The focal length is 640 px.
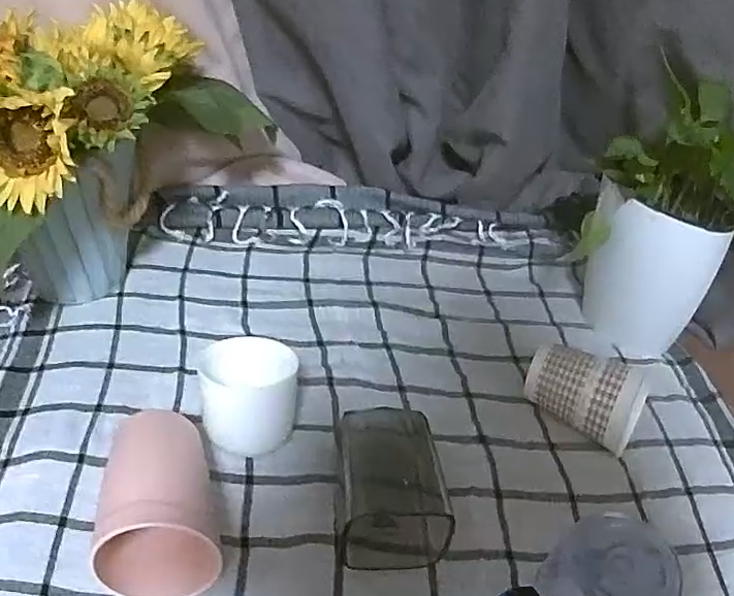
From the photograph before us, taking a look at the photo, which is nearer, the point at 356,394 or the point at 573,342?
the point at 356,394

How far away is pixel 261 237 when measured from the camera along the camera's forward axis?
682 millimetres

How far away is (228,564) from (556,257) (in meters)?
0.520

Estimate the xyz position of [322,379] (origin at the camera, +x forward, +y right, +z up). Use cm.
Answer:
(50.9, -3.6, -6.6)

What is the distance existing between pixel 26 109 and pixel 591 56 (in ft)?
1.857

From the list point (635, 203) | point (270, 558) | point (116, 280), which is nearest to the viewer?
point (270, 558)

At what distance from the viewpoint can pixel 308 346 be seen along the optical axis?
1.776 ft

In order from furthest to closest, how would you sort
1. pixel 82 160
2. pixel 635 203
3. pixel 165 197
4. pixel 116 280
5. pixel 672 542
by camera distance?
1. pixel 165 197
2. pixel 116 280
3. pixel 635 203
4. pixel 82 160
5. pixel 672 542

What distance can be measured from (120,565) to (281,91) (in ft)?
1.752

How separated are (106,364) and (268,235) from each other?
0.253 metres

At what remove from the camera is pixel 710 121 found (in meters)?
0.533

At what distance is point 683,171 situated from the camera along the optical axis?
0.540 m

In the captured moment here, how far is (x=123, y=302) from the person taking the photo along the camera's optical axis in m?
0.566

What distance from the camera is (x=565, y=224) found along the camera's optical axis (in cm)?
72.2

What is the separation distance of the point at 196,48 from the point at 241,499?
389 mm

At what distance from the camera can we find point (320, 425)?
1.532 feet

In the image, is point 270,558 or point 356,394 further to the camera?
point 356,394

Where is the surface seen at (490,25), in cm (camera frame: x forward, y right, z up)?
(58.1, 13.2, 27.0)

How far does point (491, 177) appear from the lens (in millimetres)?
676

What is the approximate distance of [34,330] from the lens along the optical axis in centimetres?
51.8

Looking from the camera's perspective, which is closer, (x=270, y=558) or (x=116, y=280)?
(x=270, y=558)

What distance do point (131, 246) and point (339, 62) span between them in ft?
0.943

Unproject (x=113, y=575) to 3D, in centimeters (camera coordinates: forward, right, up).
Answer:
(31.3, -14.1, -15.7)
